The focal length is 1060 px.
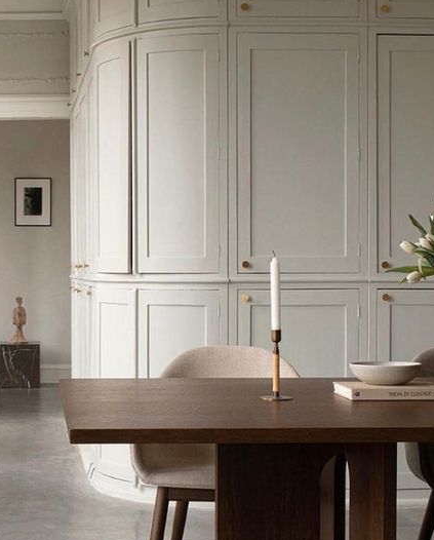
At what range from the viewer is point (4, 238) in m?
9.72

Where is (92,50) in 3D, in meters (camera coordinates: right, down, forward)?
(-0.59, -1.04, 5.10)

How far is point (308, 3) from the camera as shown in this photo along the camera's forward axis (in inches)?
182

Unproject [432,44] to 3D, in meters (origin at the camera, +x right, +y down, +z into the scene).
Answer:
(0.93, -0.98, 4.65)

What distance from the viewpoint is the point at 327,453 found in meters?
2.53

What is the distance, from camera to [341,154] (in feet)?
15.2

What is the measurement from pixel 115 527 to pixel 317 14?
91.5 inches

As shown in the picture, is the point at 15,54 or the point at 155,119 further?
the point at 15,54

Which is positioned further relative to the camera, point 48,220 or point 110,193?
point 48,220

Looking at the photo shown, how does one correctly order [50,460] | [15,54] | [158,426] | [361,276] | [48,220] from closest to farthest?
[158,426]
[361,276]
[50,460]
[15,54]
[48,220]

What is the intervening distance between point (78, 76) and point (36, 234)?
3.70 m

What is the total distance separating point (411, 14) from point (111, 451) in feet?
7.78

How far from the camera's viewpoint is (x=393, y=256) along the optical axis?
463 centimetres

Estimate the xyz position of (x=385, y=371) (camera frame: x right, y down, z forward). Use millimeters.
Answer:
(419, 252, 2637)

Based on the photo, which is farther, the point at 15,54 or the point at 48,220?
the point at 48,220

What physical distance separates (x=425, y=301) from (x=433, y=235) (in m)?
2.08

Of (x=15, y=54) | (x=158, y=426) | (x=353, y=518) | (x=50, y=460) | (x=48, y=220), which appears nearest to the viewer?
(x=158, y=426)

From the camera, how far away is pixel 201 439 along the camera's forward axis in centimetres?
204

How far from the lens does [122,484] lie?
4.83 meters

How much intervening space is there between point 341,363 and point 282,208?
0.72 meters

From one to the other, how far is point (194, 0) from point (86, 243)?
1.65m

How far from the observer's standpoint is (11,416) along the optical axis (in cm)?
737

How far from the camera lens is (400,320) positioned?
4627 mm
